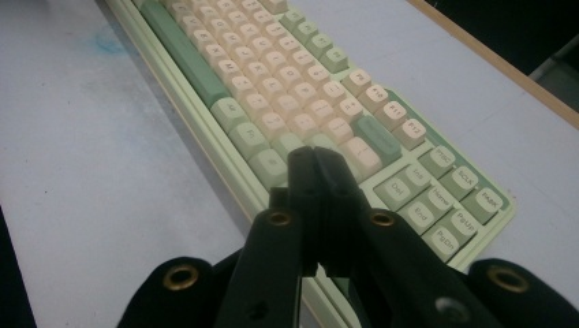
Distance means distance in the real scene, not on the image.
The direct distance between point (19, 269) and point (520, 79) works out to 0.555 m.
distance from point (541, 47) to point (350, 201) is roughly 1.732 m
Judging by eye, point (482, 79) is 0.355 m from the camera.
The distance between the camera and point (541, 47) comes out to 1.307 m.
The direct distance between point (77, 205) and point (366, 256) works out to 0.161 m.
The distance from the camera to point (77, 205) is 0.160 m.
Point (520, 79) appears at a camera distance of 0.413 m.
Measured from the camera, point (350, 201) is 0.080 m away.
